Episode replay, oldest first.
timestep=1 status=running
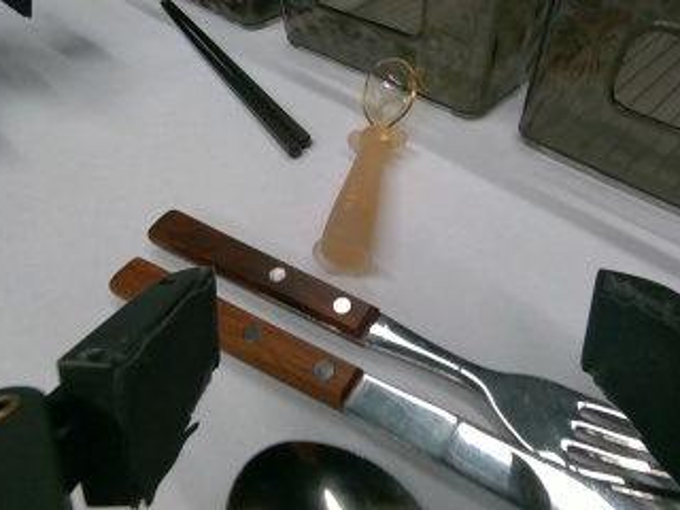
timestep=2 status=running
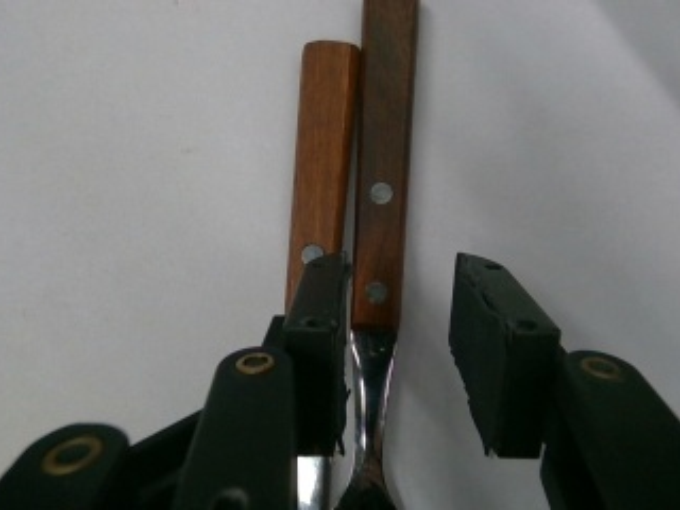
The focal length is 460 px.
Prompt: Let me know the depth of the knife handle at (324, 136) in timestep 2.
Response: 5.0 inches

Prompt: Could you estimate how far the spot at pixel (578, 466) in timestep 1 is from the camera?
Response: 4.6 inches

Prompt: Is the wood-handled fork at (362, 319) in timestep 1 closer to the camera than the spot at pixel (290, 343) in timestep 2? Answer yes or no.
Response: no

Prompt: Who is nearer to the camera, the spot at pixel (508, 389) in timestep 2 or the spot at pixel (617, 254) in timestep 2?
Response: the spot at pixel (508, 389) in timestep 2

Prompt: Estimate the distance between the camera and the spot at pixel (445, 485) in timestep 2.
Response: 4.9 inches

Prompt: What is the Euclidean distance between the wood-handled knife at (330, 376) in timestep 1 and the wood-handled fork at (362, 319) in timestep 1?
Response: 0.9 inches

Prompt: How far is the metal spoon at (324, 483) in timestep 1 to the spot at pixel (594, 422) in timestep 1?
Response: 3.0 inches

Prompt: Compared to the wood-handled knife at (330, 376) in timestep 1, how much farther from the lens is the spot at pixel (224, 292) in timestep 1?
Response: 1.4 inches

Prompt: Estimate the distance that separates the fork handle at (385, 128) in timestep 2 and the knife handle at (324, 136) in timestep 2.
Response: 0.7 inches

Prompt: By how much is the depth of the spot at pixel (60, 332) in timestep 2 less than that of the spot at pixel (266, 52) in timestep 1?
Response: 6.1 inches

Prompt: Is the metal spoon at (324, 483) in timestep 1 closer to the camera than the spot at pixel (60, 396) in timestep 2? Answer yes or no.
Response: yes

